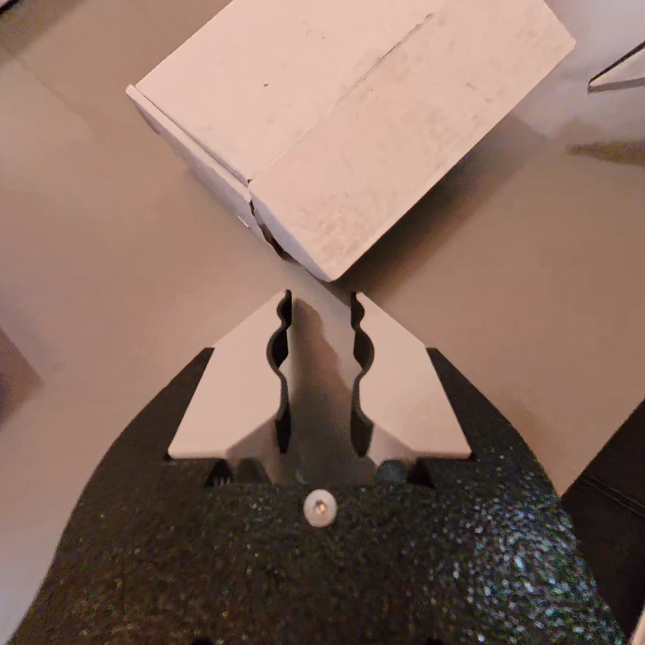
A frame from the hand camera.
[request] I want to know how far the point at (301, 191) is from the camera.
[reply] Roughly 4.3 inches
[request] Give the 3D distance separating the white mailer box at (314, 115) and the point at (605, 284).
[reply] Roughly 6.6 inches
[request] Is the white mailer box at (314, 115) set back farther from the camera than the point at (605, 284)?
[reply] No
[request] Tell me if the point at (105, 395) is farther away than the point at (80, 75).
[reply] No
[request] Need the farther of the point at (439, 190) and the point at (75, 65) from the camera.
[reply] The point at (75, 65)
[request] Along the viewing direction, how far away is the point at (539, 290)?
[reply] Roughly 5.7 inches
